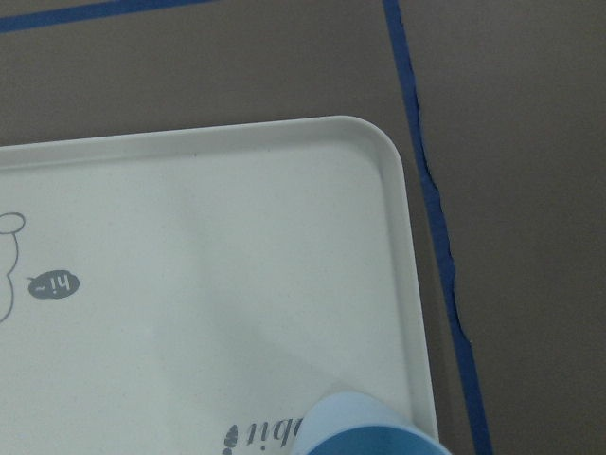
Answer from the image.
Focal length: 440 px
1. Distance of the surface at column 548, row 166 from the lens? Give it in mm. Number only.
267
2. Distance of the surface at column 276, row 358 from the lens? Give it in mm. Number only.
250
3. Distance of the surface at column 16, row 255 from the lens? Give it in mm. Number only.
252
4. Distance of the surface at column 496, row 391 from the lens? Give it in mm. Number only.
253
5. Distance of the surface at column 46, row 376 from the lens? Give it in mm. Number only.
246
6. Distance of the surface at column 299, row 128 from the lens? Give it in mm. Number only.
259
